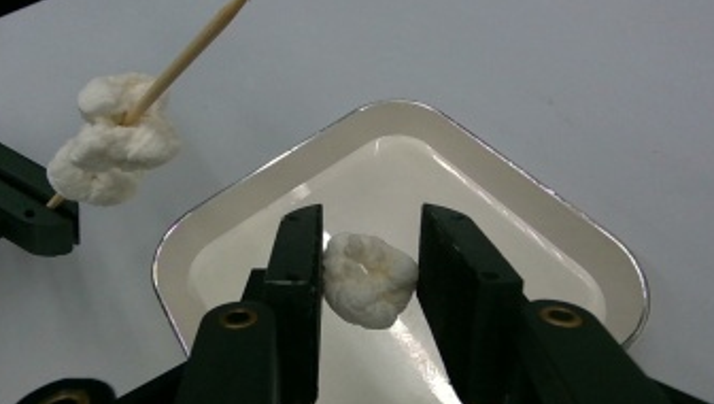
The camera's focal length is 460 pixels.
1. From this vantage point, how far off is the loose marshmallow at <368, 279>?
around 3.4 inches
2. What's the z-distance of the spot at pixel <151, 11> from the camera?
around 13.8 inches
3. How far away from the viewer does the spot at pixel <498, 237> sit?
around 7.5 inches
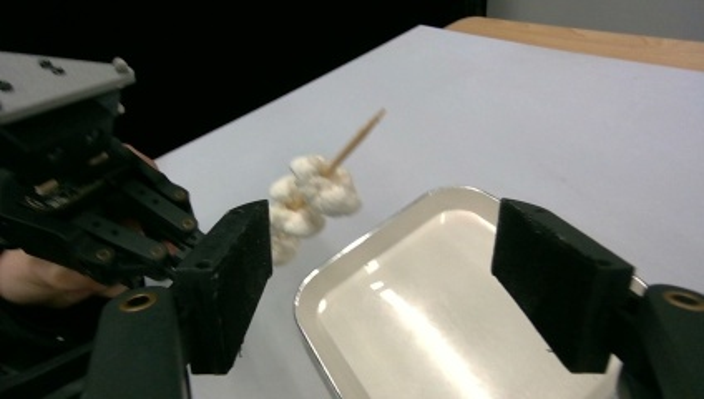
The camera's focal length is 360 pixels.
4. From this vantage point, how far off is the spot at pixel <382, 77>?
around 18.6 inches
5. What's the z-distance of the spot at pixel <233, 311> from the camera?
around 3.1 inches
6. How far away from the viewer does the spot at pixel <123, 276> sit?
around 6.2 inches
